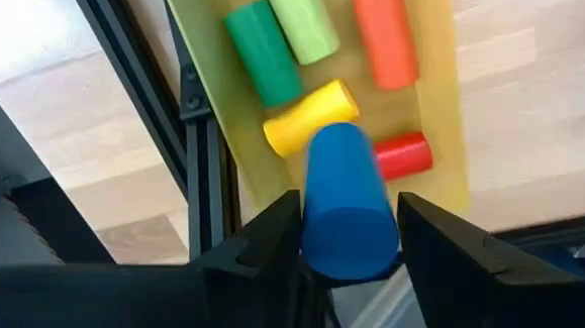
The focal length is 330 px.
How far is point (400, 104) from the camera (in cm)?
23.5
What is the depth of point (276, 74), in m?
0.20
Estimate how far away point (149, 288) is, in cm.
3.5
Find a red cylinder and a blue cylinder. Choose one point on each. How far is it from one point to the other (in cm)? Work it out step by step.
Red cylinder: at (403, 151), depth ≈ 22.5 cm
Blue cylinder: at (350, 236), depth ≈ 9.1 cm
Gap in the image plane ≈ 5.7 cm
Depth gap = 22.5 − 9.1 = 13.4 cm
Distance = √(gap in the image plane² + depth gap²) = √(5.7² + 13.4²) = 14.6 cm
